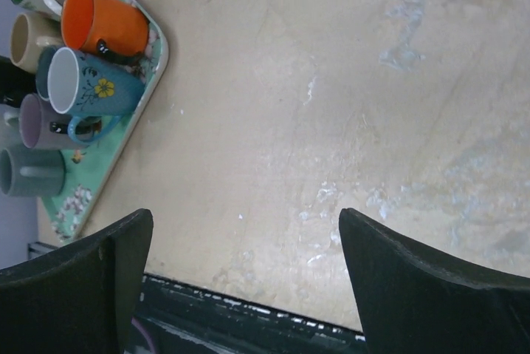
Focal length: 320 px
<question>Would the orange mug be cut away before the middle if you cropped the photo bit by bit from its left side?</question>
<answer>yes</answer>
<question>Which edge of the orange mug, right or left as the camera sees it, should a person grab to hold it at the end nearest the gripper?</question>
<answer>right</answer>
